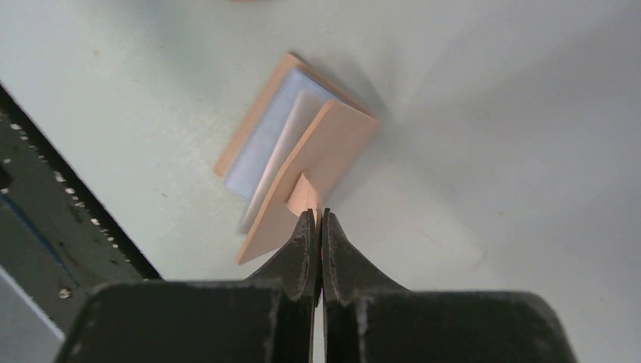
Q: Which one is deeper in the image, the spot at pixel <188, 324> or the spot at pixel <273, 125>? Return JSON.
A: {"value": "spot at pixel <273, 125>"}
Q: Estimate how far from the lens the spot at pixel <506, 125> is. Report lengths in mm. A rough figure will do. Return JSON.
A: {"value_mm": 214}
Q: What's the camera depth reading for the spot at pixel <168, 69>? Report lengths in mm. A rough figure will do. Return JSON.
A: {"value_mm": 239}
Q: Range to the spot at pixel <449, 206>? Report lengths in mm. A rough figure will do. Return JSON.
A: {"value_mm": 233}
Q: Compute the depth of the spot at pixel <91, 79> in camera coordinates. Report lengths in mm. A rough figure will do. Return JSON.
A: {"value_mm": 251}
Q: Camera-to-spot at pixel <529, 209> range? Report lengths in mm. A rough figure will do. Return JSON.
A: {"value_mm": 226}
